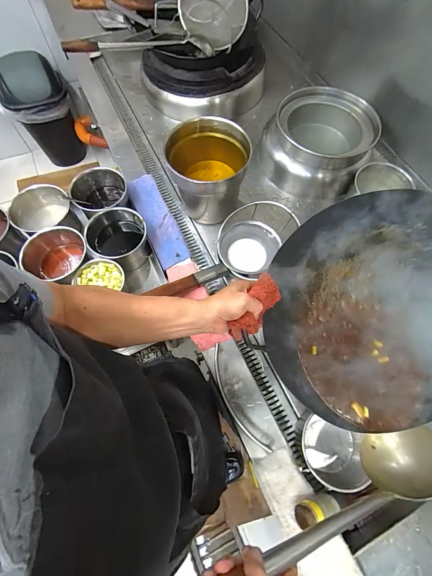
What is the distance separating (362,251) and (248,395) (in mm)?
396

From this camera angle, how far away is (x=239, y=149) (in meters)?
0.79

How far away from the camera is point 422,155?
1084mm

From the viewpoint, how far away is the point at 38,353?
0.22m

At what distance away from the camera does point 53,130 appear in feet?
5.26

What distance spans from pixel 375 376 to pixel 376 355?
0.07 meters

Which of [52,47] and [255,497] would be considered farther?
[52,47]

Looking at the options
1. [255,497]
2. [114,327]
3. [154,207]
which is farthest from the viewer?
[255,497]

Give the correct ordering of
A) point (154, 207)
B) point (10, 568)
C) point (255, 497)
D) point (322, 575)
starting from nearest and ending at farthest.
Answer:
point (10, 568) < point (322, 575) < point (154, 207) < point (255, 497)

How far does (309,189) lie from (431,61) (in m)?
0.65

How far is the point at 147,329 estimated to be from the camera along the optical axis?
41.6 centimetres

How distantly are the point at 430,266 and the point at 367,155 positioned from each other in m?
0.51

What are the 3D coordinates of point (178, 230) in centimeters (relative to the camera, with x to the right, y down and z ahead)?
(-11.0, -16.6, 79.3)

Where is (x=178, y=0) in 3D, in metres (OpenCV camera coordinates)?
(-0.143, -1.096, 1.042)

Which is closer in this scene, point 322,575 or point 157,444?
point 157,444

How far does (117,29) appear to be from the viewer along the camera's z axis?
1.20 metres

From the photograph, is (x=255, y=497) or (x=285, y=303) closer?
(x=285, y=303)

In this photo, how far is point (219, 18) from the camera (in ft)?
3.62

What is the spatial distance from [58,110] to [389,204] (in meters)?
1.80

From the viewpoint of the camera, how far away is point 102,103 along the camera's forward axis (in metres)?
1.04

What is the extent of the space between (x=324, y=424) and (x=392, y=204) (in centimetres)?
52.3

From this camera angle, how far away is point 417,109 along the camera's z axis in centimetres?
95.3

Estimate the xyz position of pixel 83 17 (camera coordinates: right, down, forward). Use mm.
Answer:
(-596, -1219, 1232)
